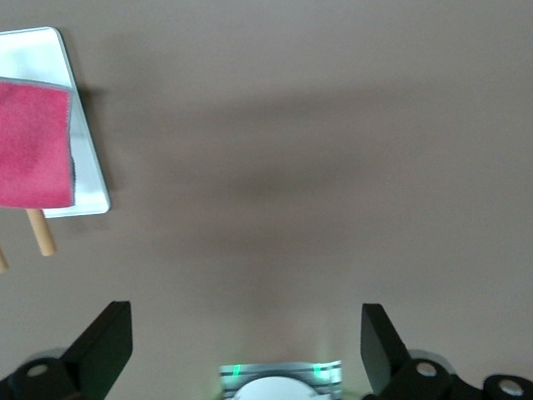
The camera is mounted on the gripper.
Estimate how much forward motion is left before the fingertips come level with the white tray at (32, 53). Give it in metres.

0.307 metres

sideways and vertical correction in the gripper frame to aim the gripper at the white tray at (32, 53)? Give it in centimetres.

Left by 27.5 centimetres, up by 16.5 centimetres

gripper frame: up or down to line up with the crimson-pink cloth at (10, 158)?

Up

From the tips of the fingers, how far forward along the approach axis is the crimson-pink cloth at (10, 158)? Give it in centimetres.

22.4 centimetres

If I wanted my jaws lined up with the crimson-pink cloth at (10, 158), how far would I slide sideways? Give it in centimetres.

Left by 25.2 centimetres

